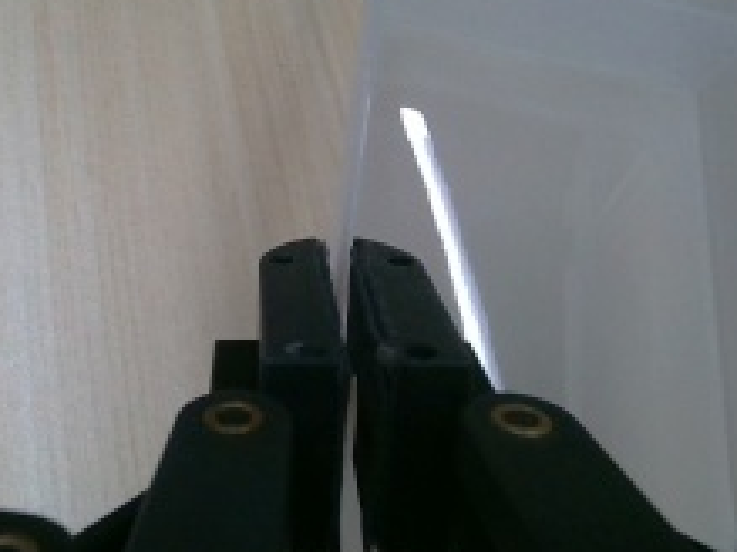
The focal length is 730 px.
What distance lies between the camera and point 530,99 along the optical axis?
123mm

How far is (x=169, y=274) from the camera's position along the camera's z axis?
135 millimetres

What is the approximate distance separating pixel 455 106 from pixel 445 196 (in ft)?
0.06

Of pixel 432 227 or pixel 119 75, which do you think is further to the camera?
pixel 119 75

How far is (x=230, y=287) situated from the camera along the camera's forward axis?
0.14m

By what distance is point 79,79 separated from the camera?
14.2 centimetres

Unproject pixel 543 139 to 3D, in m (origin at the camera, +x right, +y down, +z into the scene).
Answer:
(0.027, -0.022, 0.121)

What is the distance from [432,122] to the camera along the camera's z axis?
0.12 metres

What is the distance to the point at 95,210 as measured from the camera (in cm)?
13.5

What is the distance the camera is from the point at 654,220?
118 mm

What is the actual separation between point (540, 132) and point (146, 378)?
0.08 meters

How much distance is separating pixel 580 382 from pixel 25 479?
91mm

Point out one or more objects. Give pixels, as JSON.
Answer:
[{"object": "clear plastic box", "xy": [627, 180]}]

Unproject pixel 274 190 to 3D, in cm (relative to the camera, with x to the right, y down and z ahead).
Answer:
(-1.9, -1.7, 14.5)

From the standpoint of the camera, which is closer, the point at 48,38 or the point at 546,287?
the point at 546,287

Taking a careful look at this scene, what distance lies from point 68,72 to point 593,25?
0.328 feet

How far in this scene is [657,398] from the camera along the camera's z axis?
111 mm
